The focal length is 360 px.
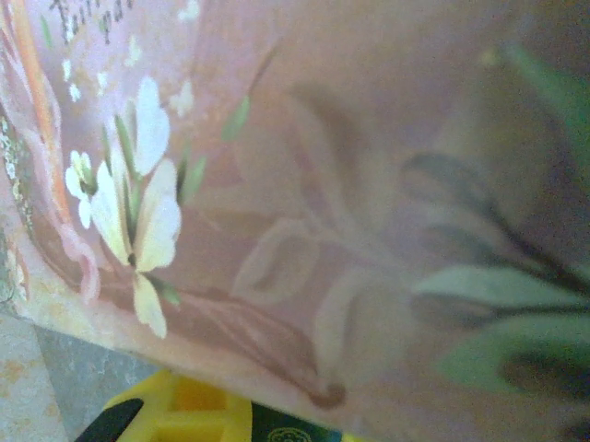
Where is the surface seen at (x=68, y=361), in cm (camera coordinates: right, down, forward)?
(-24.4, 15.2, 37.8)

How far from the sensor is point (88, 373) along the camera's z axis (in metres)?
0.34

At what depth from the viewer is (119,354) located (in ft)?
0.93

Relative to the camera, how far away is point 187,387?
0.07 metres

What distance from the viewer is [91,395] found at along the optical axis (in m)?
0.35

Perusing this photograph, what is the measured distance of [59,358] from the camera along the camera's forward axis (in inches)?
15.69

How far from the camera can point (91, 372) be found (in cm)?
33.5

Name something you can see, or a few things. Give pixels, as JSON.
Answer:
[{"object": "padlock", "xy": [288, 431]}]

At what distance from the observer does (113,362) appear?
29.4cm

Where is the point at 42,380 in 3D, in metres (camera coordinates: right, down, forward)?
(-0.369, 0.235, 0.515)

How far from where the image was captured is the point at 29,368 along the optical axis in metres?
0.51
